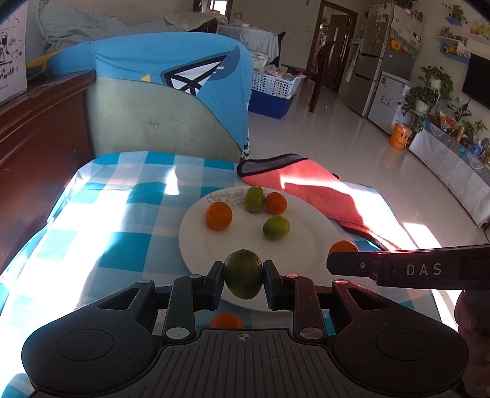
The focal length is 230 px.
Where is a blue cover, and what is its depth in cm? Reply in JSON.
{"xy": [210, 66], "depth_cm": 31.6}
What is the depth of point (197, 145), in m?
0.41
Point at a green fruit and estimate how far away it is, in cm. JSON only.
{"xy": [242, 271], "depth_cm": 13.2}
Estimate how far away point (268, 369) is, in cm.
4.6
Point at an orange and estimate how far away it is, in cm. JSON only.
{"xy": [218, 213], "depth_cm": 26.8}
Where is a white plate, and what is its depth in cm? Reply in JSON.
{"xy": [302, 253], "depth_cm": 26.9}
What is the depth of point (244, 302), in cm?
19.9
